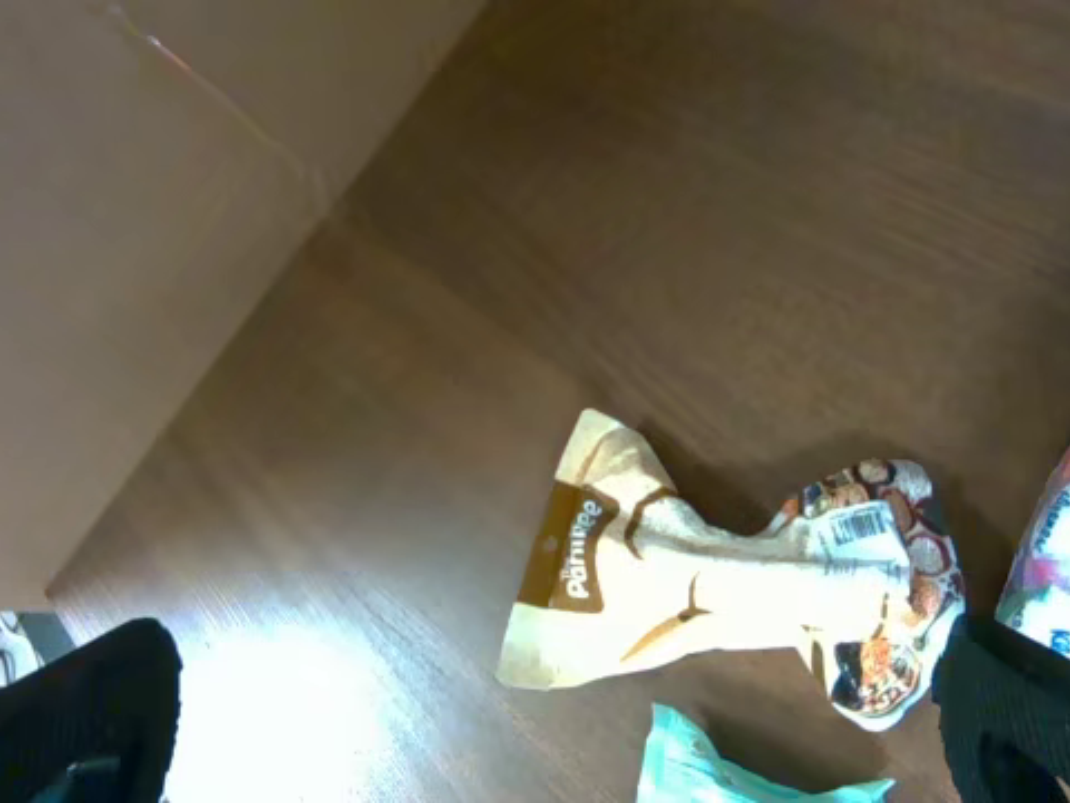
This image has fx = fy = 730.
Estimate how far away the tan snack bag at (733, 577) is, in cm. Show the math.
True size ~ 20.8 cm
Edge pixels: (534, 545), (956, 614)
Size in pixels = sqrt((956 - 534)**2 + (614 - 545)**2) = 428 px
Distance from the camera = focal length * true size / size in pixels = 730 * 20.8 / 428 = 35.5 cm
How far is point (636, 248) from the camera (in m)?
0.467
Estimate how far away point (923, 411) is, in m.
0.377
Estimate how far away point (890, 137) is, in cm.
42.8
